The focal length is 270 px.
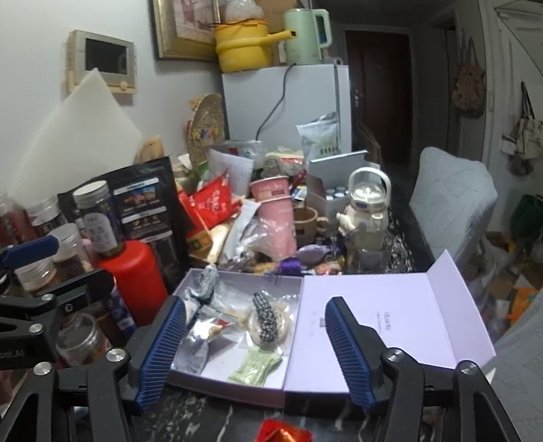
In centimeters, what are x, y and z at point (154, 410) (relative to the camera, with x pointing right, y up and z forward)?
(-16.5, -27.5, 29.4)

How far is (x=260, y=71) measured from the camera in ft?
3.145

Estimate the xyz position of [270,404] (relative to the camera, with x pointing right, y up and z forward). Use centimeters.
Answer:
(0.2, -24.7, 30.5)

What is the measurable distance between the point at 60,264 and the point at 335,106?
39.72 inches

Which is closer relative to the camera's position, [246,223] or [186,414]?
[186,414]

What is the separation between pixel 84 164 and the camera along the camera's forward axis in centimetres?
47.2

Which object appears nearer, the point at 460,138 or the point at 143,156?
the point at 143,156

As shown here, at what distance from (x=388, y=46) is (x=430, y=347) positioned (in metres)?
3.930

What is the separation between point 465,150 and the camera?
1874 millimetres

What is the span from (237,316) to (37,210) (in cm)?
37.2

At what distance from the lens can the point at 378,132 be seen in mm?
3535

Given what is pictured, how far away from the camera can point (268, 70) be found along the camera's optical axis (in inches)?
37.38

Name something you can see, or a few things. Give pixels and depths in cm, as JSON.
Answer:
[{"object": "glossy black marble-look counter", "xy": [217, 421], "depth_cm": 28.8}]

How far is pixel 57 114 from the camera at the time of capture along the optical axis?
1.273 ft

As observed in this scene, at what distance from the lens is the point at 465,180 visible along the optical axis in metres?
0.586

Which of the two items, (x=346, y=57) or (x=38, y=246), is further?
(x=346, y=57)

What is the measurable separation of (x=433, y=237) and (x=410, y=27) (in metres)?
3.568

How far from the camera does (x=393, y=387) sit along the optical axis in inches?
2.49
